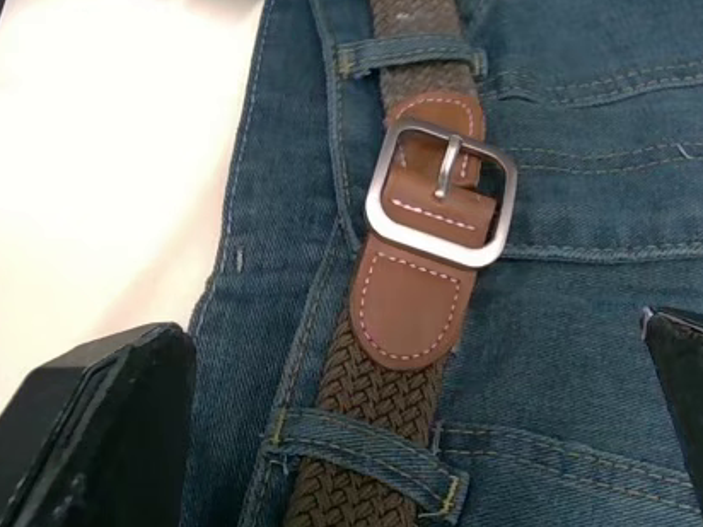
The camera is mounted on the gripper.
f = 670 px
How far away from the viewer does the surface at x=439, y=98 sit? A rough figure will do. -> 8 in
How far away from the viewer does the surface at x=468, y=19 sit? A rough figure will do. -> 9 in
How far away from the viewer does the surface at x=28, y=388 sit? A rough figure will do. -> 3 in
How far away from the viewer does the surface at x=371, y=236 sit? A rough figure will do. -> 7 in
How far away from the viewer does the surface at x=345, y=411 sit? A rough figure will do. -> 6 in
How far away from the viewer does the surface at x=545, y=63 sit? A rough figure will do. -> 9 in
